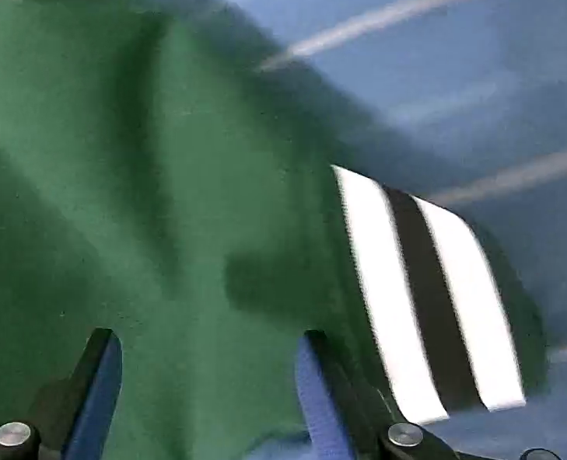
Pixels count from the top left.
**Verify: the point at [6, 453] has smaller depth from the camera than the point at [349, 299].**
Yes.

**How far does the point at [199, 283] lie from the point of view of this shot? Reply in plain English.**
Its depth is about 0.167 meters.

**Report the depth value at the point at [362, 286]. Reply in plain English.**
0.151 meters from the camera.

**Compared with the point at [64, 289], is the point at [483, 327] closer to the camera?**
Yes.

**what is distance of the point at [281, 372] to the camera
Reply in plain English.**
I'd say 0.159 meters.

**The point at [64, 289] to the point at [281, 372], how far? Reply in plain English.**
Just about 0.097 meters.

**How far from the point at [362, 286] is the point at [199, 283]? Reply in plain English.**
That's roughly 0.057 meters.

